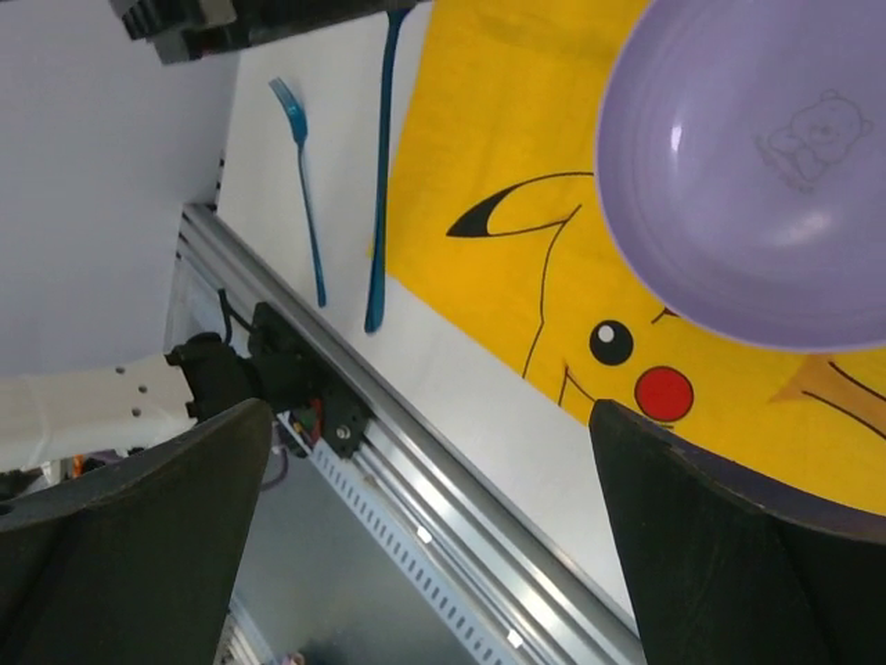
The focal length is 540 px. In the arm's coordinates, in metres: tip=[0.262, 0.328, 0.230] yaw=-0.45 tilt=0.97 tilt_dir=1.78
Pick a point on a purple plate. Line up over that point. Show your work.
Purple plate: at (742, 128)
Spot straight below the gripper: (680, 329)
Gap right in the picture ~ 0.026 m
Gap up in the picture ~ 0.105 m
Picture right, in the arm's axes = (cos(yaw), sin(yaw)) = (cos(-0.45), sin(-0.45)) = (0.900, -0.435)
Picture up, in the arm's axes = (-sin(yaw), cos(yaw)) = (0.435, 0.900)
Move = gap right * picture right + gap up * picture up = 0.026 * (0.900, -0.435) + 0.105 * (0.435, 0.900) = (0.069, 0.083) m
Target = tip + move = (0.262, 0.328) + (0.069, 0.083) = (0.331, 0.411) m
Length of the move = sqrt(0.069**2 + 0.083**2) = 0.108 m
Lined up before the move (within 0.02 m)? 0.108 >= 0.02, so no
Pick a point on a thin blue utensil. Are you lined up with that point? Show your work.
Thin blue utensil: at (291, 104)
Spot straight below the gripper: (680, 329)
Gap right in the picture ~ -0.358 m
Gap up in the picture ~ 0.176 m
Picture right, in the arm's axes = (cos(yaw), sin(yaw)) = (cos(-0.45), sin(-0.45)) = (0.900, -0.435)
Picture up, in the arm's axes = (-sin(yaw), cos(yaw)) = (0.435, 0.900)
Move = gap right * picture right + gap up * picture up = -0.358 * (0.900, -0.435) + 0.176 * (0.435, 0.900) = (-0.246, 0.314) m
Target = tip + move = (0.262, 0.328) + (-0.246, 0.314) = (0.016, 0.642) m
Length of the move = sqrt((-0.246)**2 + 0.314**2) = 0.399 m
Lined up (within 0.02 m)? 0.399 >= 0.02, so no
